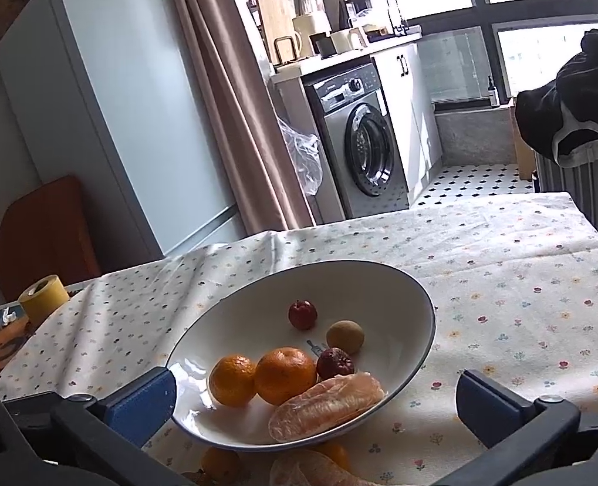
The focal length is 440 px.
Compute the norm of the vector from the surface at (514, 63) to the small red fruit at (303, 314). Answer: 270.1 centimetres
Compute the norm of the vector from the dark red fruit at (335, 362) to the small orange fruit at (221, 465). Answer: 10.4 centimetres
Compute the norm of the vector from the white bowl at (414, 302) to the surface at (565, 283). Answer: 13.7 centimetres
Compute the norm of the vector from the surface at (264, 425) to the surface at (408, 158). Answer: 223.3 centimetres
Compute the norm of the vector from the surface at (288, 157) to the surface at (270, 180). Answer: 11.1 centimetres
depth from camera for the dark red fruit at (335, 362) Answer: 29.0 centimetres
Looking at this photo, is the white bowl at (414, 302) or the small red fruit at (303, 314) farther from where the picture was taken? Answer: the small red fruit
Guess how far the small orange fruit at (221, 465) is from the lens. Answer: 24.6 centimetres
